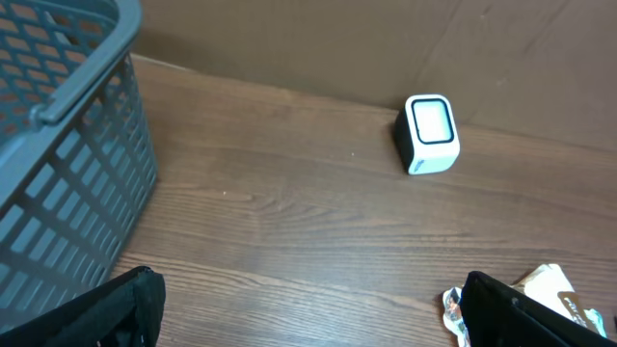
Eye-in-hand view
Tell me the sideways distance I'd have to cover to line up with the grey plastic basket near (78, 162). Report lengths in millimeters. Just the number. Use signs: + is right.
-201
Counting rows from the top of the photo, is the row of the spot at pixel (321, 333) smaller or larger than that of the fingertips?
larger
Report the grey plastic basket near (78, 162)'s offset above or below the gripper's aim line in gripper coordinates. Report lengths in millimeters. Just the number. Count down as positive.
38
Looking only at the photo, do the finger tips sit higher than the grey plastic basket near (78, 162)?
no
